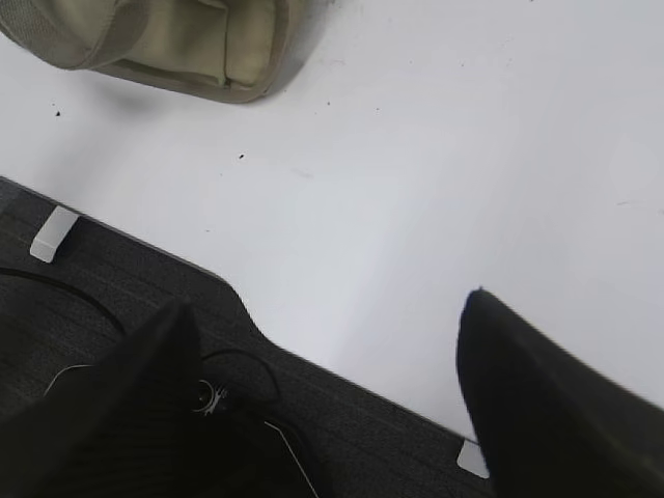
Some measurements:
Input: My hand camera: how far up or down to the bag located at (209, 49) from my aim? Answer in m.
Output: up by 0.040
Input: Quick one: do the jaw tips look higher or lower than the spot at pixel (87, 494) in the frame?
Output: higher
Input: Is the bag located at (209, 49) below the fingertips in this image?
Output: no
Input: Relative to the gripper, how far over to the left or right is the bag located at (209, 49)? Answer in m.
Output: left by 0.079
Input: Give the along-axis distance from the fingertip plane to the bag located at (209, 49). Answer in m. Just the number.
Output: 0.281
